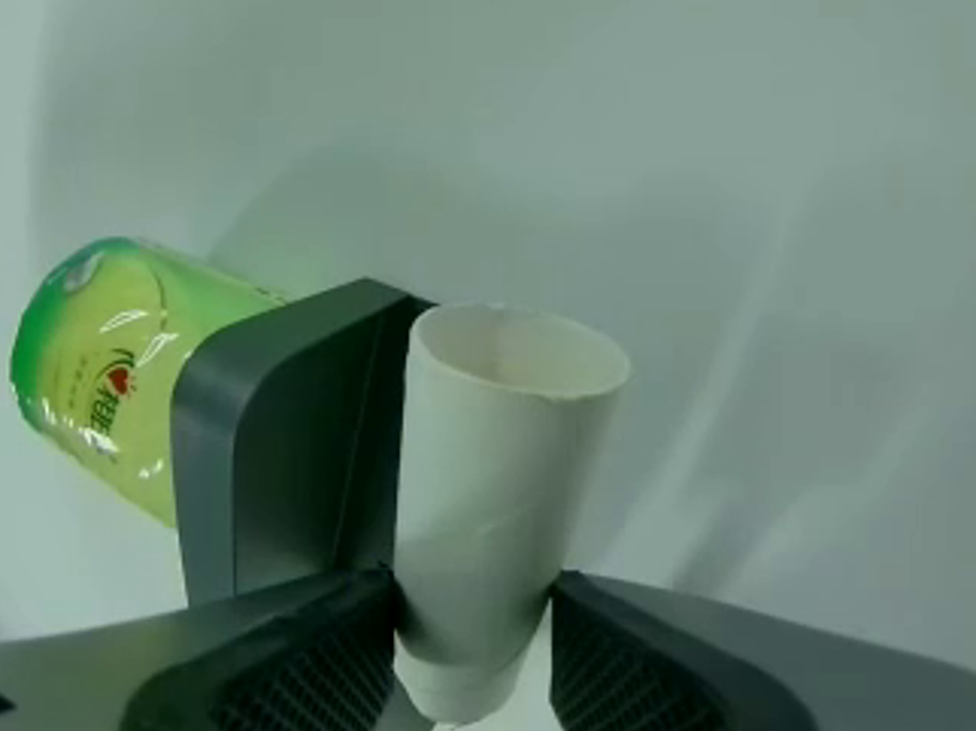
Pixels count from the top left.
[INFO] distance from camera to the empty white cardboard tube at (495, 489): 7.7 cm
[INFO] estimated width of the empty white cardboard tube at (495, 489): 3.5 cm
